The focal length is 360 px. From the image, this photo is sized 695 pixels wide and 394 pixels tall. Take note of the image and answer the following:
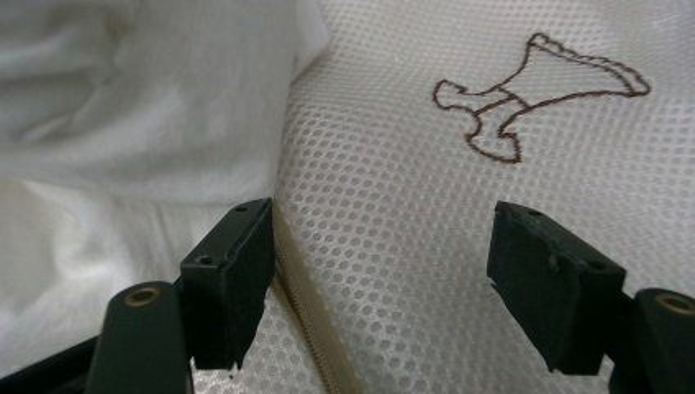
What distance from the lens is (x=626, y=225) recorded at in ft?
0.384

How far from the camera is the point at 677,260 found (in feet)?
0.366

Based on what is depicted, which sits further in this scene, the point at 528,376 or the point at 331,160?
the point at 331,160

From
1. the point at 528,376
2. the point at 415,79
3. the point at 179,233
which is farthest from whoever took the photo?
the point at 415,79

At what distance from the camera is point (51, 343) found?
0.093 m

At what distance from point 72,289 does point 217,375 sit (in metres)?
0.053

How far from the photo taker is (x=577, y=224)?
11.7cm

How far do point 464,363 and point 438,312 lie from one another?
1.5 centimetres

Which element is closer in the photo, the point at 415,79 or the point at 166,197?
the point at 166,197

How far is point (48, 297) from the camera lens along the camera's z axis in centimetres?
10.1

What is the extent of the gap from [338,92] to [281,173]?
0.049 meters

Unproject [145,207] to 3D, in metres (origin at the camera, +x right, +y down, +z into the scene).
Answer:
(-0.064, 0.003, 0.112)

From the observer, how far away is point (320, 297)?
0.107 meters

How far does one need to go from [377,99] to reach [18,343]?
5.29 inches

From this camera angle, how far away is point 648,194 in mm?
121

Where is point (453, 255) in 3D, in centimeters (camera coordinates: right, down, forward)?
(3.2, 1.7, 10.6)

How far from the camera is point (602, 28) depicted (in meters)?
0.155
